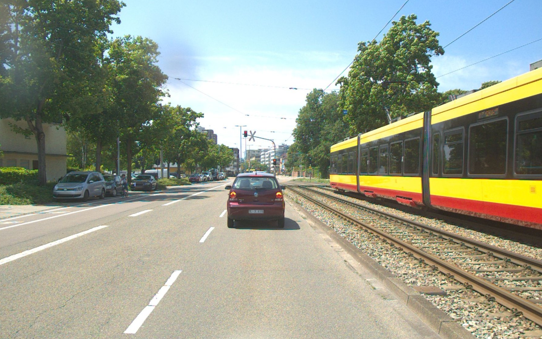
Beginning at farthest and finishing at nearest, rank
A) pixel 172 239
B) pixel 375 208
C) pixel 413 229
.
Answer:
pixel 375 208 > pixel 413 229 > pixel 172 239

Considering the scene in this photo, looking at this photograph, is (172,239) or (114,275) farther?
(172,239)

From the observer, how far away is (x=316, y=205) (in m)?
23.0

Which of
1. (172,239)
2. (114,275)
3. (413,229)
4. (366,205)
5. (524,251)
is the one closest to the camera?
(114,275)

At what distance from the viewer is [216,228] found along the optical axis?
13.4 meters

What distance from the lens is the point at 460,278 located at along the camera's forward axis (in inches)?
282

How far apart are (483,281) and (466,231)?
6.60m

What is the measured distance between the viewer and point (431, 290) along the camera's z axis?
20.7ft

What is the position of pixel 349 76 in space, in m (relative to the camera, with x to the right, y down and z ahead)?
(8.51, -9.52, 53.31)

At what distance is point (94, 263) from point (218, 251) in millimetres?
2315

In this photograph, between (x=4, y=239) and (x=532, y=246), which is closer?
(x=532, y=246)

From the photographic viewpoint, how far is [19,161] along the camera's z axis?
42204mm

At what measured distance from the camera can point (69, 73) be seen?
31533 mm

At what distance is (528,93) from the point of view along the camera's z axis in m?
10.1

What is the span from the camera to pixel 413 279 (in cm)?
698

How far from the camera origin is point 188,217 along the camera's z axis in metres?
16.5

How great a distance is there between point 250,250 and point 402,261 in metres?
2.94

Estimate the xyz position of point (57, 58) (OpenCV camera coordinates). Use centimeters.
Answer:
(-1371, -678, 3171)

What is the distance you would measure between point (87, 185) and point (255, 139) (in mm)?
33171

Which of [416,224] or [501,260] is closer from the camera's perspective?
[501,260]

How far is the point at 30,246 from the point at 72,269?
3081 mm

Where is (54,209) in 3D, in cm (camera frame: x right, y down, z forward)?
(-1048, 184, 2381)

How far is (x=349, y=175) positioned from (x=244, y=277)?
2319 centimetres
